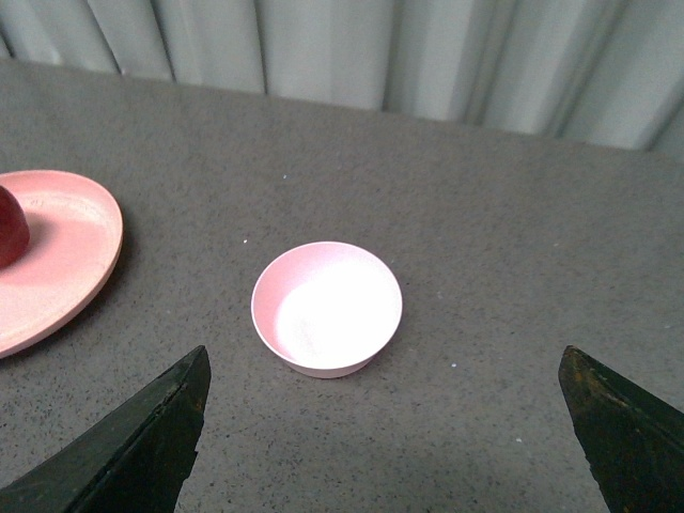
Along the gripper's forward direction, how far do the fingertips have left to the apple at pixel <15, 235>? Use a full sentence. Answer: Along the gripper's pointing direction, the apple at pixel <15, 235> lies ahead of the fingertips by 27.6 centimetres.
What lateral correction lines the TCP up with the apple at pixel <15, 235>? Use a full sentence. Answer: The side-to-side move that centers the gripper on the apple at pixel <15, 235> is 31.4 centimetres left.
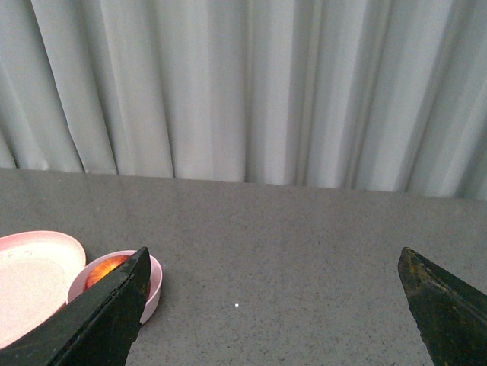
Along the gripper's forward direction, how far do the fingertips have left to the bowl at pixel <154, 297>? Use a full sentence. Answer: Along the gripper's pointing direction, the bowl at pixel <154, 297> lies ahead of the fingertips by 19.1 centimetres.
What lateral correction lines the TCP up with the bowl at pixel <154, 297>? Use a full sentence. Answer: The side-to-side move that centers the gripper on the bowl at pixel <154, 297> is 12.5 centimetres left.
